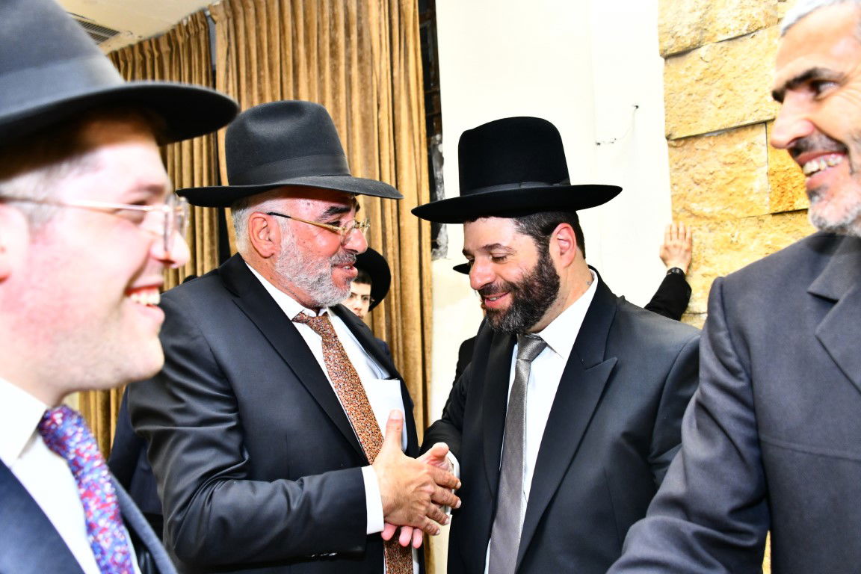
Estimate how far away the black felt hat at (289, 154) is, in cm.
128.0
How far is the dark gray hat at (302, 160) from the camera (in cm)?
128.0
